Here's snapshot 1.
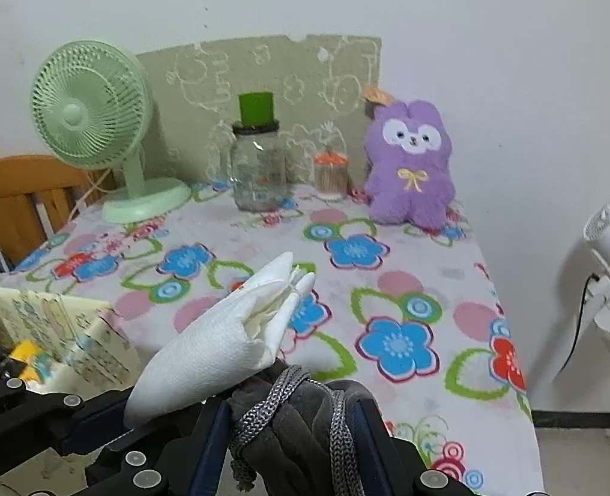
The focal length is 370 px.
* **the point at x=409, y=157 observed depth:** 0.529 m
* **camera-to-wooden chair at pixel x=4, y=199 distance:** 0.788 m
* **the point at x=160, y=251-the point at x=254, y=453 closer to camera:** The point at x=254, y=453
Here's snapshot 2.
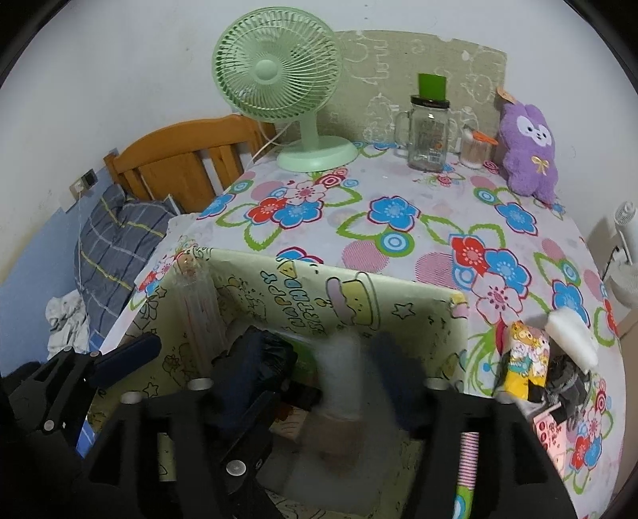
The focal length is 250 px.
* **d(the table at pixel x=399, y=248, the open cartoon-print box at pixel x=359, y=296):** 0.165 m
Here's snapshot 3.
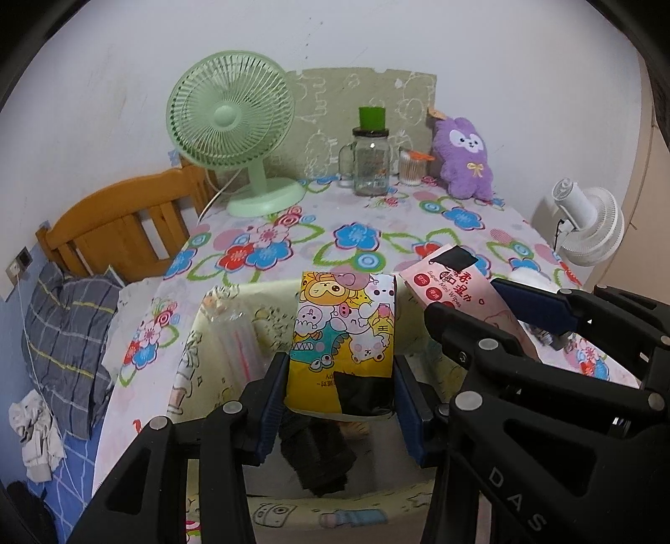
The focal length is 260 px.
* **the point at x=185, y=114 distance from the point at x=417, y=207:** 0.453 m
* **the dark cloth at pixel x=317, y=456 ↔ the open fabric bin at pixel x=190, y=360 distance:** 0.098 m
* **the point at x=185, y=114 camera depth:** 0.280 m
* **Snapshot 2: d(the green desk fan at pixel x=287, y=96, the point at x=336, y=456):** 0.444 m
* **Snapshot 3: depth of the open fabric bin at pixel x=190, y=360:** 0.141 m
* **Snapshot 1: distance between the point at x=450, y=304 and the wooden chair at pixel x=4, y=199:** 1.102 m
